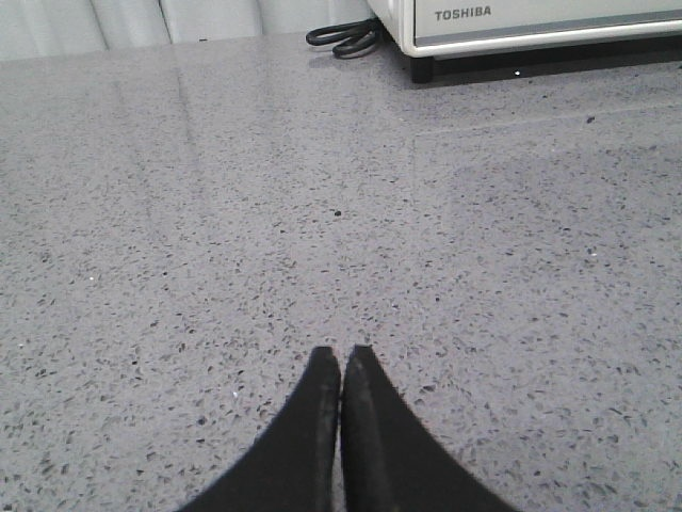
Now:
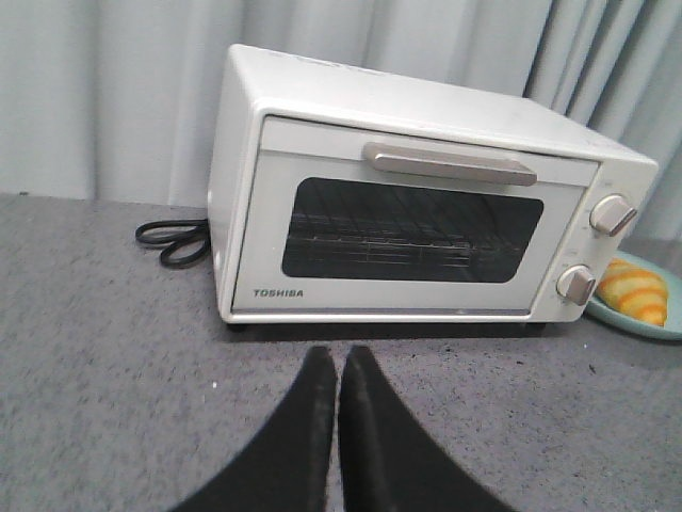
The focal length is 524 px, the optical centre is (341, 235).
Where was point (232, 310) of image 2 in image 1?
[416, 42]
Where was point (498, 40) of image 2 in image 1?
out of view
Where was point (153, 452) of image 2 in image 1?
[362, 154]
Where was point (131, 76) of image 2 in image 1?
out of view
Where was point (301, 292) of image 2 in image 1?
[488, 9]
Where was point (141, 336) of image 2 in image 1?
[329, 97]
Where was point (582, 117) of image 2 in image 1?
out of view
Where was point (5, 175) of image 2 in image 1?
[186, 23]
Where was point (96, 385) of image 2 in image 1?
[297, 124]
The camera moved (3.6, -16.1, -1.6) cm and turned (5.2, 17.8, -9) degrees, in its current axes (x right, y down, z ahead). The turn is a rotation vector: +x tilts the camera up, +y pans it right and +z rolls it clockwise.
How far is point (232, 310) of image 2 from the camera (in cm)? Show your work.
Same point in image 1: (416, 42)
Lens distortion: small
With the camera's turn undone = (416, 42) rotated by (-5.2, -17.8, 9) degrees = (278, 96)
Shift in y = 96 − 310 = -214 px
Pixels from centre = 96 − 235 = -139 px
Depth = (focal length × move down − pixels from centre × move ahead) / shift = (524 × (-16.1) − (-139) × (-1.6)) / (-214) = (-8436.4 − 222.4) / (-214) = -8658.8 / (-214) = 40.5 cm
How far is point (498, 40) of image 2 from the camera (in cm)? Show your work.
Same point in image 1: out of view, so can't triangulate
Depth by eye ≈ 65.2 cm
